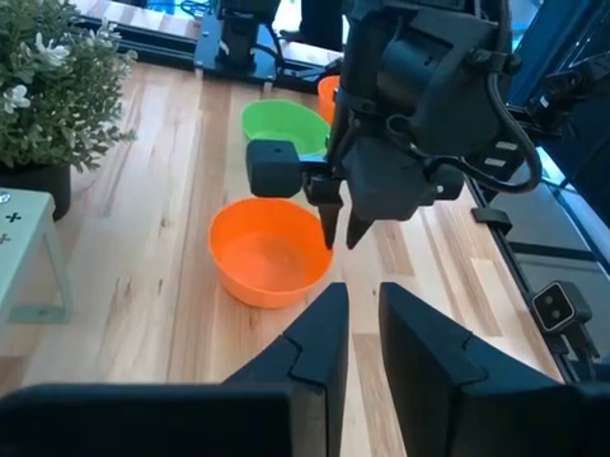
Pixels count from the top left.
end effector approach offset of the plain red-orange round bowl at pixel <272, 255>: 30.6 centimetres
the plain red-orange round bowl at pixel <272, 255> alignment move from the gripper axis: Left by 7.0 centimetres; down by 11.7 centimetres
